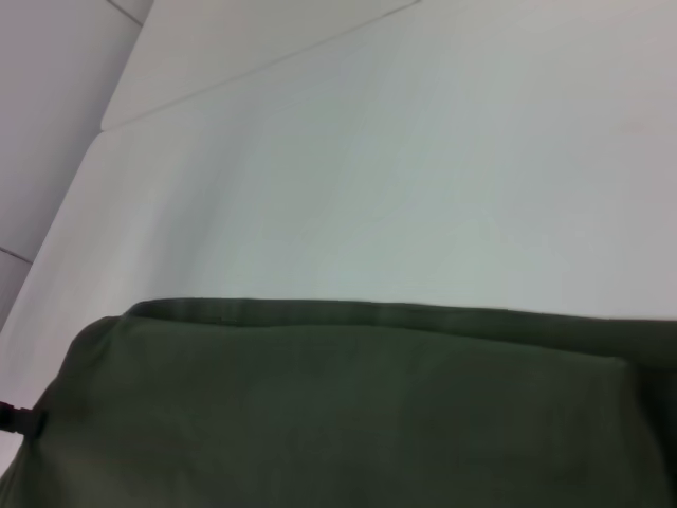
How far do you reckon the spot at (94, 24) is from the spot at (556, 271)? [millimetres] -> 916 millimetres
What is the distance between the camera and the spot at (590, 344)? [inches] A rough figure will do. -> 11 inches
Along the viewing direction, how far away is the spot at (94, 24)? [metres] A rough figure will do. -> 1.00 metres
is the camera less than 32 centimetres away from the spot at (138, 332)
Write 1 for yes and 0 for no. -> 0
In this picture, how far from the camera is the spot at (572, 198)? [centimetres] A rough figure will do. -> 33 centimetres
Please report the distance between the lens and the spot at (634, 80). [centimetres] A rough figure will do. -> 33 centimetres
